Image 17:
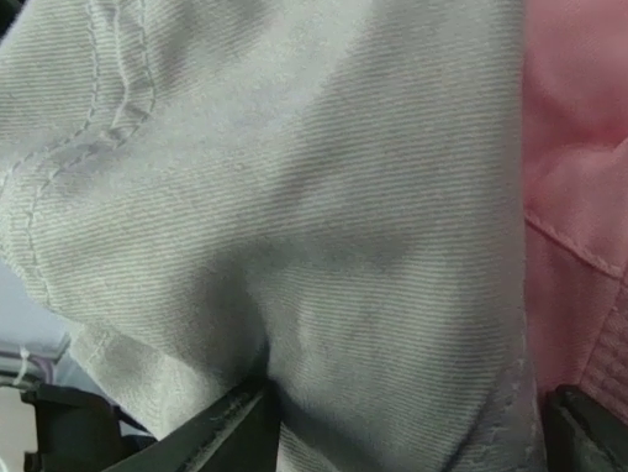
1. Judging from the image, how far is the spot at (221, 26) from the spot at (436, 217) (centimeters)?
A string stretched from the spot at (221, 26) to the spot at (436, 217) would measure 5.0 cm.
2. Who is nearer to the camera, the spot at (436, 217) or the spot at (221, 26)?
Depth-wise, of the spot at (436, 217) and the spot at (221, 26), the nearer is the spot at (436, 217).
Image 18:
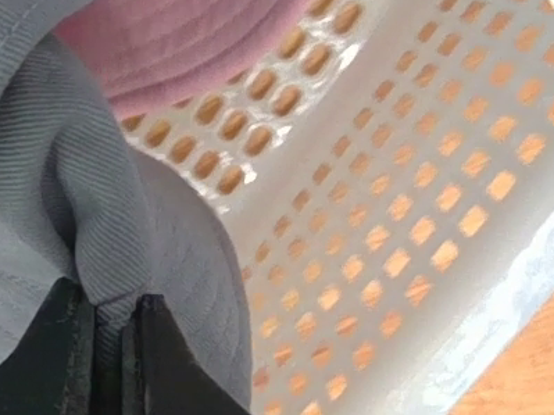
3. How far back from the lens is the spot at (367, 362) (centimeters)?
The spot at (367, 362) is at a depth of 22.3 cm.
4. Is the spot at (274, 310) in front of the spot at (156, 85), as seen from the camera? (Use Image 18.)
no
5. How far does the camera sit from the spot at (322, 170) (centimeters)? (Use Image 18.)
The depth of the spot at (322, 170) is 28.6 cm.
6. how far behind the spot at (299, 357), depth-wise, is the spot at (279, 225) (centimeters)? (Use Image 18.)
Along the optical axis, the spot at (279, 225) is offset behind the spot at (299, 357) by 4.4 cm.
